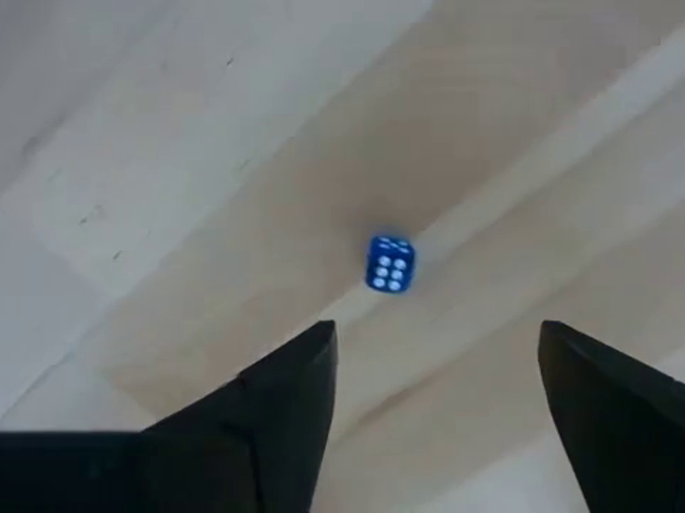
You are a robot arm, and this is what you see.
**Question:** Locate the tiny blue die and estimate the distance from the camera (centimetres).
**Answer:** x=387, y=264, 14.0 cm

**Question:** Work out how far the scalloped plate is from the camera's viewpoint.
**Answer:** no scalloped plate in this image

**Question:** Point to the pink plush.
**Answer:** no pink plush visible

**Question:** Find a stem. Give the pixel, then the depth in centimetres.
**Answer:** stem not found

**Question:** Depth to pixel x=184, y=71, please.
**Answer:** 12.5 cm

